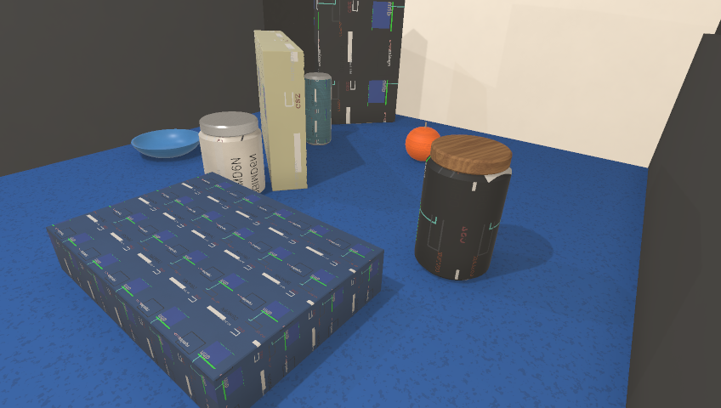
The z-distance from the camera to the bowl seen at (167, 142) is 74.8 cm.
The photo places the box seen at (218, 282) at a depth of 32.8 cm.
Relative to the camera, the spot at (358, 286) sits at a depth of 36.3 cm.
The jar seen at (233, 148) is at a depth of 52.5 cm.
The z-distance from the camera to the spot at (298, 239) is 39.1 cm.
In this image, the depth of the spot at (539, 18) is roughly 83.4 cm.
